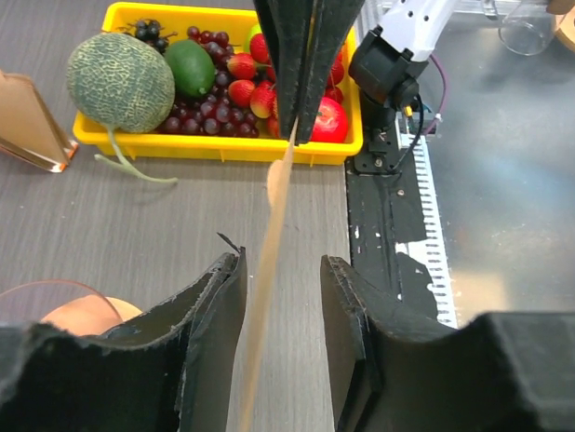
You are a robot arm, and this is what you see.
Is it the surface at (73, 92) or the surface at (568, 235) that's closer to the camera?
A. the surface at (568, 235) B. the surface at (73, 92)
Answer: B
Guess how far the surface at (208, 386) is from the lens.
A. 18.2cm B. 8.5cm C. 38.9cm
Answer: B
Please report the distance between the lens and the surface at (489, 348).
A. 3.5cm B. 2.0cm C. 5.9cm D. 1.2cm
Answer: A
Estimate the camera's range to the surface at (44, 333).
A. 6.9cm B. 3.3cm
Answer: B
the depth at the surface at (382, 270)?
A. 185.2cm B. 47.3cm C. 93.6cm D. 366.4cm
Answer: B
